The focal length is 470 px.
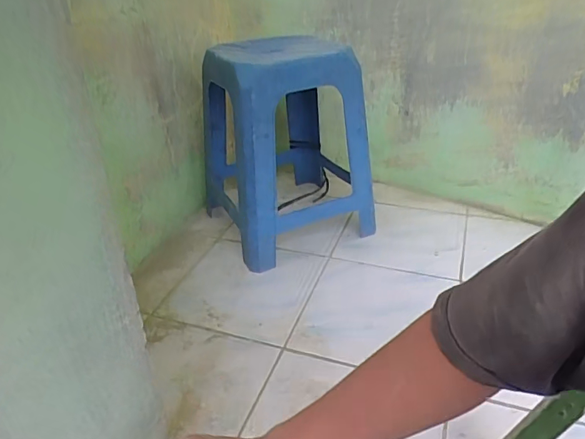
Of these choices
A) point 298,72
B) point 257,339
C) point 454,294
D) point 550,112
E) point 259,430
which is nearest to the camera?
point 454,294

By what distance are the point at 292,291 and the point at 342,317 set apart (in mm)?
136

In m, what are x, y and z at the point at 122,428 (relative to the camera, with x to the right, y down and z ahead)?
(-0.150, 0.184, 0.413)

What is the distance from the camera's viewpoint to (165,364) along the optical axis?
83.5cm

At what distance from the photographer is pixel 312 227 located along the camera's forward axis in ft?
3.708

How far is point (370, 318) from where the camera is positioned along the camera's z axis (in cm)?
91.5

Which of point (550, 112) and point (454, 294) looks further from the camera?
point (550, 112)

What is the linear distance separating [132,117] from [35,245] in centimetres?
80.6

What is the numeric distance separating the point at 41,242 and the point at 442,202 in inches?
47.62

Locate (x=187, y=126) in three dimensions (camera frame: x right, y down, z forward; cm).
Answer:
(-28.1, -25.0, 125.4)

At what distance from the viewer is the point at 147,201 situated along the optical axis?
1.100m

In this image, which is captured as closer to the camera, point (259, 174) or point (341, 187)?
point (259, 174)

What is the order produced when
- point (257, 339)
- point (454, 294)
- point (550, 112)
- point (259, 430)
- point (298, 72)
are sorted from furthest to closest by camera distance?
point (550, 112), point (298, 72), point (257, 339), point (259, 430), point (454, 294)

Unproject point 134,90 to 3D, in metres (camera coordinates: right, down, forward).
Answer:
(-0.355, -0.288, 1.046)

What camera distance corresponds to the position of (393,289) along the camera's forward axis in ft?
3.333

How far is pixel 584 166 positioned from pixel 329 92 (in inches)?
25.93

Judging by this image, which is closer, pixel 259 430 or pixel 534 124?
pixel 259 430

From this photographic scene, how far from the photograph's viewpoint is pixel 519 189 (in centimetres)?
128.7

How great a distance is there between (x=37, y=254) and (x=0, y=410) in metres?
0.099

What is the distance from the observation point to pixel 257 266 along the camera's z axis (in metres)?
1.111

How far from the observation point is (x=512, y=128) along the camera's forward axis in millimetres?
1202

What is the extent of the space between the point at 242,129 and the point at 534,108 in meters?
0.762

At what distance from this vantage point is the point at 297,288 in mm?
1020
